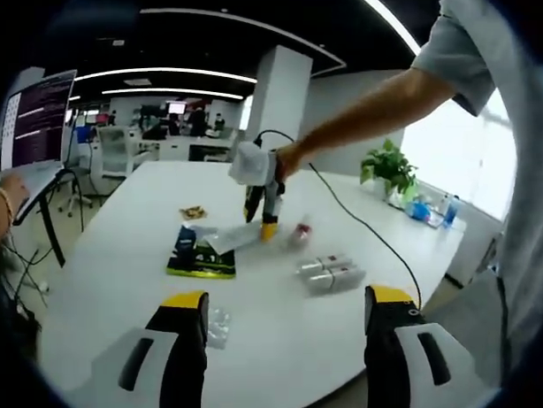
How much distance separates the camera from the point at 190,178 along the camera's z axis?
0.728 meters

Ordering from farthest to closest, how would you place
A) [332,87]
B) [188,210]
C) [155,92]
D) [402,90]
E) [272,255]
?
[155,92] → [332,87] → [188,210] → [272,255] → [402,90]

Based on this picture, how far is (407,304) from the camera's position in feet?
0.224

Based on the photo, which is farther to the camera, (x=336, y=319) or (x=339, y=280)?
(x=339, y=280)

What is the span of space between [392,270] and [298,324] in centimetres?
27.9

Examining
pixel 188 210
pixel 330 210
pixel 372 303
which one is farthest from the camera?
pixel 330 210

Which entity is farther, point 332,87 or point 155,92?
point 155,92

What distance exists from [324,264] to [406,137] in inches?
99.05

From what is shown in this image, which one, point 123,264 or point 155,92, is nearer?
point 123,264

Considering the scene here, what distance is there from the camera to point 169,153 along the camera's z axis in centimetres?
200.5

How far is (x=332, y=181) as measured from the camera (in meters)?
1.183

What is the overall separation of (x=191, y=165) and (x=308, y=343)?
999 mm

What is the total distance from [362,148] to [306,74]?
5.175 feet

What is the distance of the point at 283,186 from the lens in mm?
370

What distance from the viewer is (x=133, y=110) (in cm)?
388.4

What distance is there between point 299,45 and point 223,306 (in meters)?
3.425

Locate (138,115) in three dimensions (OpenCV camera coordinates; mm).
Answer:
(-3894, -2553, 3990)

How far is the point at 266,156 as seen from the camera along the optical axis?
327 mm

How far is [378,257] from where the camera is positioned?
39.6 cm

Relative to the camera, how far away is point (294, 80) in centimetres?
259.8

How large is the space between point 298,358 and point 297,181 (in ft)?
2.899

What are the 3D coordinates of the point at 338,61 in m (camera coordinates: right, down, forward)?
(1.145, -2.510, 2.446)

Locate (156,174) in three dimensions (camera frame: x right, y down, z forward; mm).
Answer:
(-503, -127, 707)
